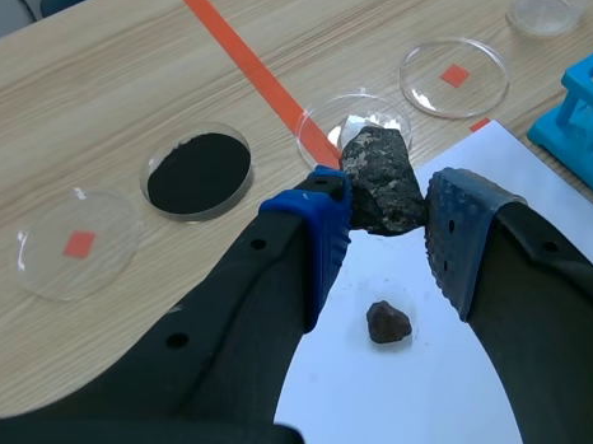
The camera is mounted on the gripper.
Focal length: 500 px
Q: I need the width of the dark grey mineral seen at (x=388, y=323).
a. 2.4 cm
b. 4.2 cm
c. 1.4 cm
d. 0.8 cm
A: a.
